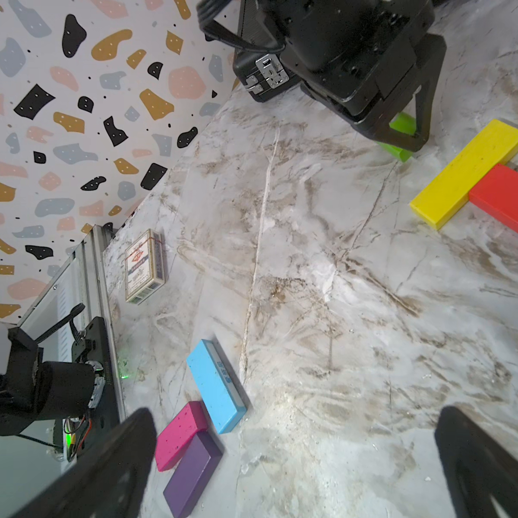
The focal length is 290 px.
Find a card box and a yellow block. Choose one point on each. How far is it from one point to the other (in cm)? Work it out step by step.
Card box: pixel (144, 265), depth ~ 40.8 cm
Yellow block: pixel (468, 172), depth ~ 22.7 cm
Difference in the image plane ~ 35.6 cm
Depth difference = 40.8 - 22.7 = 18.1 cm
Total distance = sqrt(difference in the image plane**2 + depth difference**2) = sqrt(35.6**2 + 18.1**2) = 39.9 cm
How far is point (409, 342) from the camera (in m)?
0.221
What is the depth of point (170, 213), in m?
0.452
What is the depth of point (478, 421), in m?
0.186
